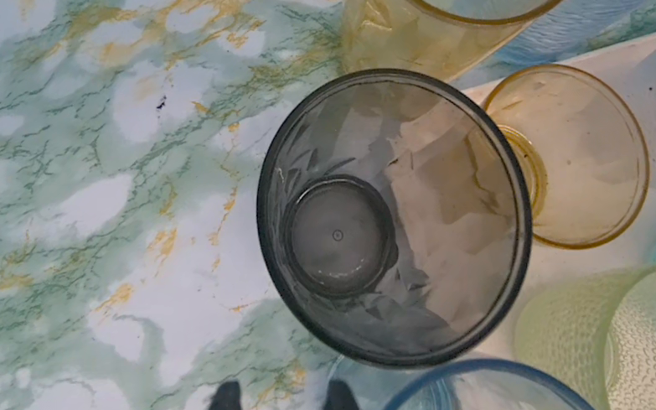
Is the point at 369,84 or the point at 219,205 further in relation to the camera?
the point at 219,205

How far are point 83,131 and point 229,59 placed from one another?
9.0 cm

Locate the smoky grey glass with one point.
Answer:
(394, 217)

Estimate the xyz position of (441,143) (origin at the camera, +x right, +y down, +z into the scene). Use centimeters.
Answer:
(4.1, -2.2, 20.9)

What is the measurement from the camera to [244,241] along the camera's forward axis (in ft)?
1.011

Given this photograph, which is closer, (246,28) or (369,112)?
(369,112)

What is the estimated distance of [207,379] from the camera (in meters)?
0.299

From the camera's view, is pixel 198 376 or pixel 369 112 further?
pixel 198 376

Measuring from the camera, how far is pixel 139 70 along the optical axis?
30.9cm

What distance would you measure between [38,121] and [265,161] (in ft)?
0.632

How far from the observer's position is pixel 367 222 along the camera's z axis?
1.010ft

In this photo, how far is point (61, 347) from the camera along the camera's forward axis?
0.292m

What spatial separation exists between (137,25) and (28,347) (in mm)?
170

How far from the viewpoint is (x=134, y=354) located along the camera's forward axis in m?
0.296

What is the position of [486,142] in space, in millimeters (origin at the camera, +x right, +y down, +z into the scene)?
(50, -20, 185)

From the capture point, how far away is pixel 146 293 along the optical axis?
0.299m

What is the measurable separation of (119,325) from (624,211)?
240mm

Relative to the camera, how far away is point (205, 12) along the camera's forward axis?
31.7 cm
